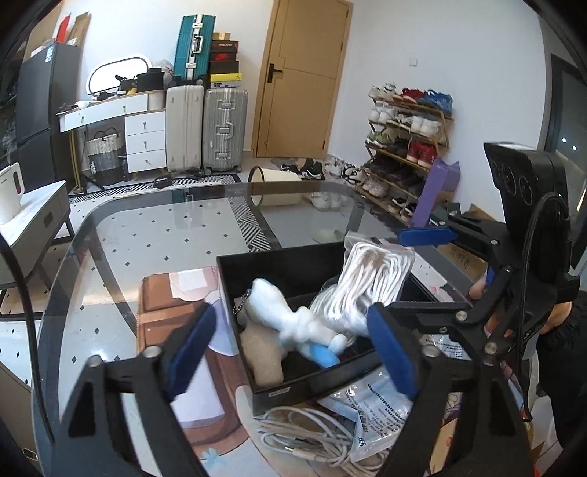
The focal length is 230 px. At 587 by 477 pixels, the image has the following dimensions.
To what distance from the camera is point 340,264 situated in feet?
0.807

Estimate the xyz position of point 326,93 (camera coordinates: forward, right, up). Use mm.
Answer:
(2126, 385, 1715)

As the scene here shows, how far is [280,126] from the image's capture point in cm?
219.3

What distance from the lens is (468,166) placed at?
113.6 cm

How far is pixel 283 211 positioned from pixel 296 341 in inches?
12.52

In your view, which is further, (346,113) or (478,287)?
(346,113)

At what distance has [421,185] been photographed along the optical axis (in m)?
1.395

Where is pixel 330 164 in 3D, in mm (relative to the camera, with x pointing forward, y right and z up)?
(2113, 378, 782)

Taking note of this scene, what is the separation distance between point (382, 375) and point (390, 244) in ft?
0.431

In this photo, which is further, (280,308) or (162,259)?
(162,259)

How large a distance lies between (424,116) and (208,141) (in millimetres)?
1634

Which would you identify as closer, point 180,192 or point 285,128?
point 180,192

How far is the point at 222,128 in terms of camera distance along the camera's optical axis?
1.531m

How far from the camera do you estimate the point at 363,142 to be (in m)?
2.063

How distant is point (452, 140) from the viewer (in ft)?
3.910

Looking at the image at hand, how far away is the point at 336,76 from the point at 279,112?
32.67 inches

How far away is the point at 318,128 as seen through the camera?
93.83 inches

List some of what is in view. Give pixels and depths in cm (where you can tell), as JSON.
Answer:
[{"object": "glass desk", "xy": [147, 235]}, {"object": "black tray", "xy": [312, 385], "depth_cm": 12.4}, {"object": "white-and-blue plush toy", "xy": [294, 320], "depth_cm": 17.0}]
